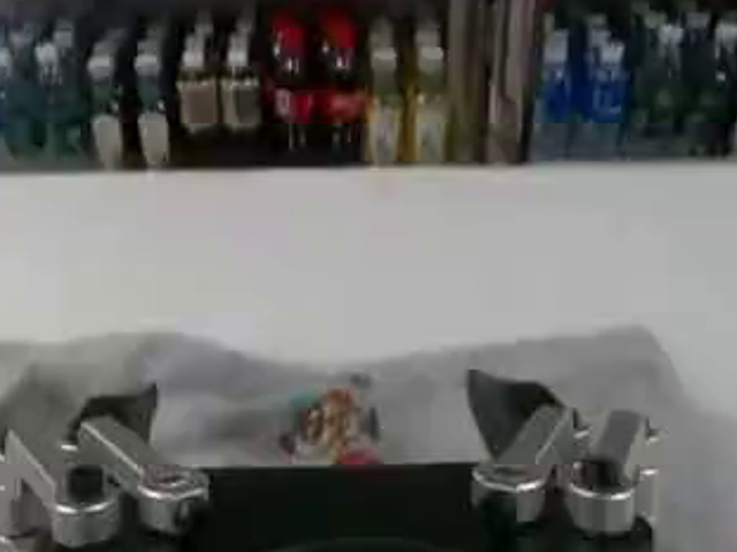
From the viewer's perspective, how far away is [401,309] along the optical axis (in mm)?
333

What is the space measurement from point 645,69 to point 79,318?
1043 millimetres

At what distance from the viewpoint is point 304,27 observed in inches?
46.51

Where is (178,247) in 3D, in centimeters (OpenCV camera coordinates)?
(-9.0, -1.4, 36.5)

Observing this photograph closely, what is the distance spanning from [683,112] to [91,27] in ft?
3.137

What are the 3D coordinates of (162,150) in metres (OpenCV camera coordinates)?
(-0.329, -0.200, 1.215)

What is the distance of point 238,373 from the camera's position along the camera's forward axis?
280mm

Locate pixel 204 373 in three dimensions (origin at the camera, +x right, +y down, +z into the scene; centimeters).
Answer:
(-5.9, 3.4, 27.9)

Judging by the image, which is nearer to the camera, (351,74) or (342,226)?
(342,226)

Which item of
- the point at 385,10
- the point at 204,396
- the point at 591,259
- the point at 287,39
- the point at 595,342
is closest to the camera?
the point at 204,396

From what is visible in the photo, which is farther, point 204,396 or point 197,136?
point 197,136

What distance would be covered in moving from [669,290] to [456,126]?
0.939 m

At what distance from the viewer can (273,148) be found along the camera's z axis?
1235 millimetres

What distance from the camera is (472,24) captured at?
1022mm

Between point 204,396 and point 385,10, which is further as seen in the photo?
point 385,10

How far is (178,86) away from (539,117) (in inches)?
21.49

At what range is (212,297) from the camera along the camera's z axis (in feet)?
1.103

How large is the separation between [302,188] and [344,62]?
2.565 ft

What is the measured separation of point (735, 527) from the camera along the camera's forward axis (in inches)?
9.90

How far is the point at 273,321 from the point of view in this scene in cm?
32.7

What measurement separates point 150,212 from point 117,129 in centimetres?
87.3

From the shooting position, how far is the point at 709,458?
0.273 meters

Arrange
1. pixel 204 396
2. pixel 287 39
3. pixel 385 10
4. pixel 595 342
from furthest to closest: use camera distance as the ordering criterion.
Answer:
pixel 385 10
pixel 287 39
pixel 595 342
pixel 204 396
